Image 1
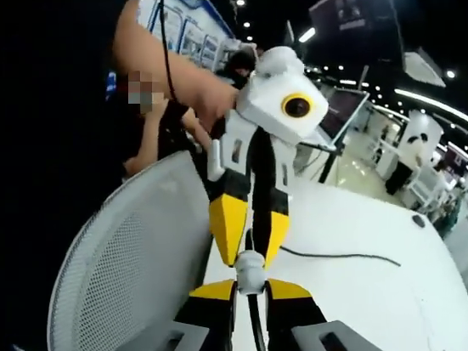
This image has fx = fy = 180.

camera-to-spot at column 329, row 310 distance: 0.22 m
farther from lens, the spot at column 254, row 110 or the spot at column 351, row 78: the spot at column 351, row 78
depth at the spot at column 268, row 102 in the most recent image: 0.14 m
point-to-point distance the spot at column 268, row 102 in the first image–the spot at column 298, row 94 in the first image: 0.03 m
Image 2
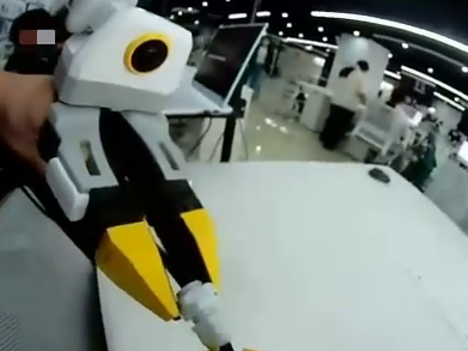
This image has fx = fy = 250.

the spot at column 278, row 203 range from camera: 0.57 m
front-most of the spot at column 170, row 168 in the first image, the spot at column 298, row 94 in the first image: the spot at column 298, row 94 in the first image
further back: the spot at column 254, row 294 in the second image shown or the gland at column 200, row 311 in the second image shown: the spot at column 254, row 294 in the second image shown
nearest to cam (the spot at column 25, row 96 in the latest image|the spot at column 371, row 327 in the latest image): the spot at column 25, row 96 in the latest image
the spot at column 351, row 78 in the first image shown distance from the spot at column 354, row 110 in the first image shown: 5.48 m
